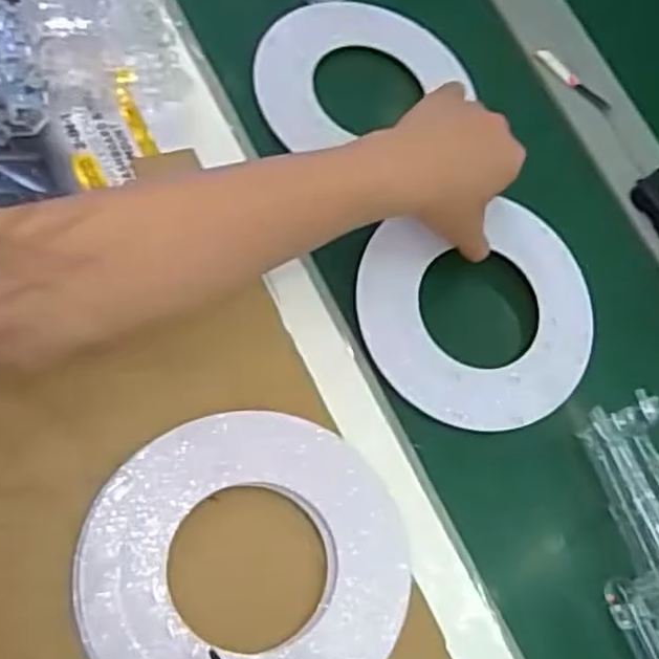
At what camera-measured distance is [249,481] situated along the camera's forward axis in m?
0.480

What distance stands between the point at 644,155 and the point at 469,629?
1.503 feet

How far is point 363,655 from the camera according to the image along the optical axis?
0.440 meters

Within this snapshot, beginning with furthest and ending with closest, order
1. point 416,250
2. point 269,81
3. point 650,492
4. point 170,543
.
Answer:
point 269,81
point 416,250
point 650,492
point 170,543

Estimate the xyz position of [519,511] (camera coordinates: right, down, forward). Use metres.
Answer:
(0.139, 0.134, 0.525)

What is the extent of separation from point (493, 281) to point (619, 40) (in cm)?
59.9

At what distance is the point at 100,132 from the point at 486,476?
390 mm

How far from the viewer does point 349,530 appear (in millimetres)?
474

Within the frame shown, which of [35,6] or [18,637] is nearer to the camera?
[18,637]

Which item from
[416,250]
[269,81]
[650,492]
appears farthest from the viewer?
[269,81]

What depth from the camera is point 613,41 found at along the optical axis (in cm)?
100.8

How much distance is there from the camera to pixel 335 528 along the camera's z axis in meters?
0.474

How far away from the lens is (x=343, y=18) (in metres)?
0.690

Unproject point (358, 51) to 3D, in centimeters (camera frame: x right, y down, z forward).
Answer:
(2.9, -24.2, 68.5)

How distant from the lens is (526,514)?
1.717 feet

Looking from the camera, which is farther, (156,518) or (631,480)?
(631,480)

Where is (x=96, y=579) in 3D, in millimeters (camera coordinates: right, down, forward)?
(-135, 149, 443)

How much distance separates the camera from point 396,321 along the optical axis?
0.557 metres

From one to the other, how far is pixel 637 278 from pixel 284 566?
1.337 feet

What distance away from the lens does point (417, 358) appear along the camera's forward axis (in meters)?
0.556

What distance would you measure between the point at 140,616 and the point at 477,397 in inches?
10.95

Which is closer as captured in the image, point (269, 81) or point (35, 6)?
point (35, 6)

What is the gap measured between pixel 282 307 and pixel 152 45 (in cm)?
20.8
